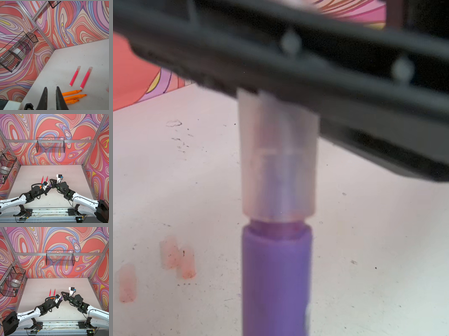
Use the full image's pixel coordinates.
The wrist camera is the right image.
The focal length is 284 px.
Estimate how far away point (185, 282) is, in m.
0.318
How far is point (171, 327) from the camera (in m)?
0.283
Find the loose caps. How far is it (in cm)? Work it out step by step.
Position in the image: (125, 283)
Opposite edges: (126, 264), (128, 302)
Apparent size = sqrt((128 - 126)**2 + (302 - 264)**2) = 38 px
Real size ~ 4.2 cm
Depth = focal length * real size / apparent size = 284 * 4.2 / 38 = 31.4 cm
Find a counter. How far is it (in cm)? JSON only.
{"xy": [411, 285], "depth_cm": 34.9}
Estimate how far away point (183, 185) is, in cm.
43.0
